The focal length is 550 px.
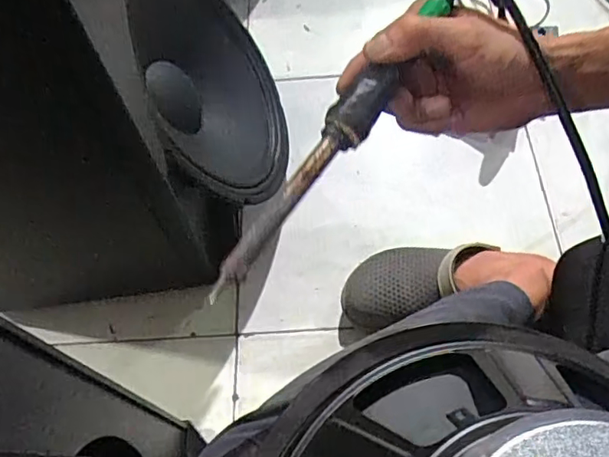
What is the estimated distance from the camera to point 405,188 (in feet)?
2.273

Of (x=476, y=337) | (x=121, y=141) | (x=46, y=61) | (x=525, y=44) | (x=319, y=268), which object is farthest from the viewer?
(x=319, y=268)

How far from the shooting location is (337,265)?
691 mm

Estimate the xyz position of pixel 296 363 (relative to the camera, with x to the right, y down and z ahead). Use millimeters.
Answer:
(-9, 155, 630)

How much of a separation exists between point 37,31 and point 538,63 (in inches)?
12.62

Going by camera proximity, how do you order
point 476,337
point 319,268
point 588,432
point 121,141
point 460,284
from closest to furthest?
point 588,432 → point 476,337 → point 121,141 → point 460,284 → point 319,268

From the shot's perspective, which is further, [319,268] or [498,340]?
[319,268]

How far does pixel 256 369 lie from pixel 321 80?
0.437 metres

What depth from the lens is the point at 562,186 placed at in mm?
721

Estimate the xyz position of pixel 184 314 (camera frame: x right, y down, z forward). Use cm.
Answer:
(-14.2, 10.3, 66.1)

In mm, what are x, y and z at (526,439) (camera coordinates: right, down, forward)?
(85, 81, 207)

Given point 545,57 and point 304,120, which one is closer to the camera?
point 545,57

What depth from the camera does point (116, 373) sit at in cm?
62.0

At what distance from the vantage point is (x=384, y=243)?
711 millimetres

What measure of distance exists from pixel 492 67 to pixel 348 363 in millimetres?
192

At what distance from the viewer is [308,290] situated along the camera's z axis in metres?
0.668

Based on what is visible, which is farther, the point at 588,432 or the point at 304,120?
the point at 304,120

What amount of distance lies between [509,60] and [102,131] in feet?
1.074

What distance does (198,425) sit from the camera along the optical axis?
1.972 feet

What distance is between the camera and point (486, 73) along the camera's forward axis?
30.6 centimetres

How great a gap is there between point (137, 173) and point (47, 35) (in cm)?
16.5

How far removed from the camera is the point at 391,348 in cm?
33.7

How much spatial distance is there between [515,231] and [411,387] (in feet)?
1.396
